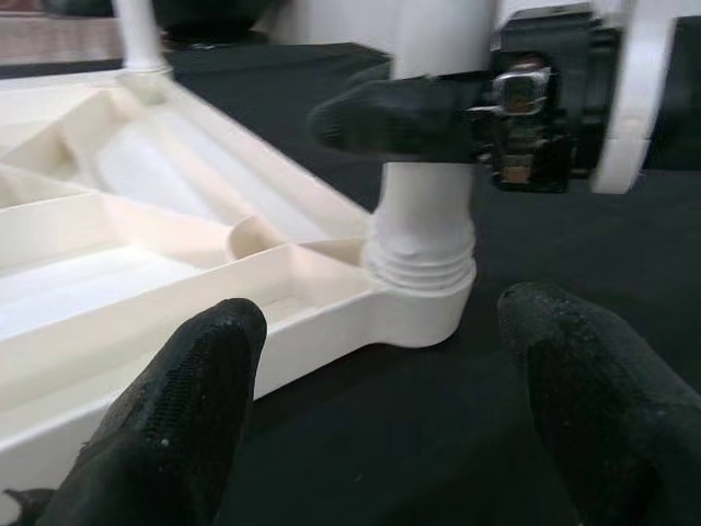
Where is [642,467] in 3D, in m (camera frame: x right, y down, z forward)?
(0.038, 0.026, 0.059)

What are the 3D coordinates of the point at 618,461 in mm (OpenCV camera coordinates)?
(37, 27, 63)

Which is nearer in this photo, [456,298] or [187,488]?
[187,488]

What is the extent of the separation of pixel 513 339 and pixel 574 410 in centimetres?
2.2

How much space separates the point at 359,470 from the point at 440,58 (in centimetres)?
15.9

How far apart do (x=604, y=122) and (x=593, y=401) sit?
9.8cm

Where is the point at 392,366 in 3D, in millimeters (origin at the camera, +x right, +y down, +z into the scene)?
(21, 51, 228)

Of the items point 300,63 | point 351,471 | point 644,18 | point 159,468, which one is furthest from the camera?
point 300,63

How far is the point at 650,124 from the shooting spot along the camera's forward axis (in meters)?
0.13

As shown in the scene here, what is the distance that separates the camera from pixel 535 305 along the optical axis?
8.5 cm

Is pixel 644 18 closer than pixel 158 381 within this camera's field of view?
No

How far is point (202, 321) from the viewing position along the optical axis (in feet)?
0.27

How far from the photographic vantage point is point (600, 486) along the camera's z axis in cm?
6.6

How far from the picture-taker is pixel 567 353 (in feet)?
0.24

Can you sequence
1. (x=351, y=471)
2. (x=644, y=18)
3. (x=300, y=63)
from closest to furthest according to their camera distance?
(x=644, y=18) → (x=351, y=471) → (x=300, y=63)

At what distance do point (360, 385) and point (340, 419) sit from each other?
0.068 feet

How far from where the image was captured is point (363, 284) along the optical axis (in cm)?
22.5

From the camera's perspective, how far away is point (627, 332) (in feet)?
0.23

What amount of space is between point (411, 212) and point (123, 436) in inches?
6.18

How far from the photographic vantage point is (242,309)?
0.09m

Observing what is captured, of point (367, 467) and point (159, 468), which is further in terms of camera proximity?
point (367, 467)

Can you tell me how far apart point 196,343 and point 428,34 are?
0.14 meters

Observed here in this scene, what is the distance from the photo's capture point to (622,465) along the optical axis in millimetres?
62
